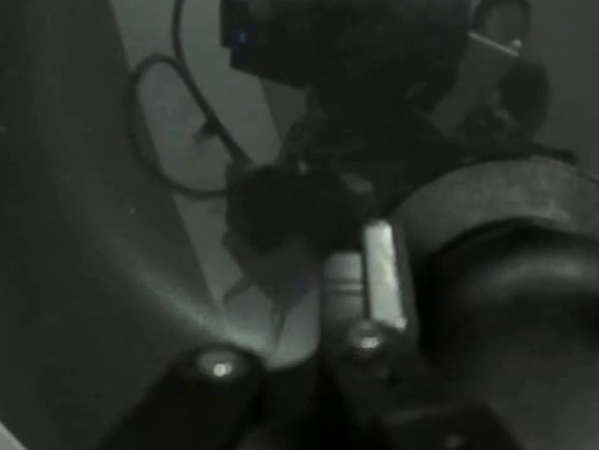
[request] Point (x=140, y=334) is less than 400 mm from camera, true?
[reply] yep
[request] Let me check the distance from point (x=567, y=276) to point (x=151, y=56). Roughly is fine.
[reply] 102 mm
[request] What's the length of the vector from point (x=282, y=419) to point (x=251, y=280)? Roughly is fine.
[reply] 100 mm
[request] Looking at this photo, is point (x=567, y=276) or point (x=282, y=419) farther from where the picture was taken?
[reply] point (x=567, y=276)
